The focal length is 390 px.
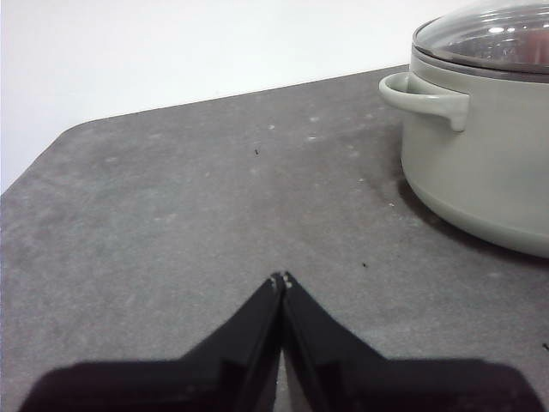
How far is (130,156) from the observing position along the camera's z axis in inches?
22.62

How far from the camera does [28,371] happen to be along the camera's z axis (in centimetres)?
27.2

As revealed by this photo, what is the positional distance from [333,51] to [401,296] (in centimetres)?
60.4

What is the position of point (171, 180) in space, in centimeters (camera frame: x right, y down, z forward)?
(-13.7, -3.2, 48.9)

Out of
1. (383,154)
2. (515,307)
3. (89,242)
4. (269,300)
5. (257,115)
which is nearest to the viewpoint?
(269,300)

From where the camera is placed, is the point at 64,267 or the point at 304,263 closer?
the point at 304,263

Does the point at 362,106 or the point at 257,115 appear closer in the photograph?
the point at 362,106

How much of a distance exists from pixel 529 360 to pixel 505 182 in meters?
0.108

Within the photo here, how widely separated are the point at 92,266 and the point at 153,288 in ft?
0.261

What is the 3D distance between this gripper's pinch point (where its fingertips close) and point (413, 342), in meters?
0.155

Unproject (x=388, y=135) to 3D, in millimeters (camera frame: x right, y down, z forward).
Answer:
(140, -93, 509)

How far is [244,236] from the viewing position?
0.369 metres

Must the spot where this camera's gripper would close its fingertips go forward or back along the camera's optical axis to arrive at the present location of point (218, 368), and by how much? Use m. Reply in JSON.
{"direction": "back", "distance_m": 0.077}

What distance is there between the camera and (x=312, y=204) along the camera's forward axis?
398mm

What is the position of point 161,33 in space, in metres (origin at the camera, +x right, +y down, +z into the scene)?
(-0.213, -0.309, 0.700)

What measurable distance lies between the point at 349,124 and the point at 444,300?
13.39 inches

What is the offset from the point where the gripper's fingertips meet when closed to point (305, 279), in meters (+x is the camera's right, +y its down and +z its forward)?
(0.020, 0.031, 0.177)

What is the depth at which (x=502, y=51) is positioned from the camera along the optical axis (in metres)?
0.370

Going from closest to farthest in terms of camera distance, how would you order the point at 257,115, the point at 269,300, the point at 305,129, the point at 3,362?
the point at 269,300
the point at 3,362
the point at 305,129
the point at 257,115

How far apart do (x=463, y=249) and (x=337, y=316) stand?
11.9 cm

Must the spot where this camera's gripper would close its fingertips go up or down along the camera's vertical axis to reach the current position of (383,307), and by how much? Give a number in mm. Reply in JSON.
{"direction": "down", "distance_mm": 44}

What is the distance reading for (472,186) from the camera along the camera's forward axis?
0.273 meters

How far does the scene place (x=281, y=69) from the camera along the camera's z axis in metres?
0.764

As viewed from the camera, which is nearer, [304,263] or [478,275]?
[478,275]

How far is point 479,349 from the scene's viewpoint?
238 mm

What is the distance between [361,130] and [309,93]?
20.9 cm

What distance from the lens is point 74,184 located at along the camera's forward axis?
52.1 centimetres
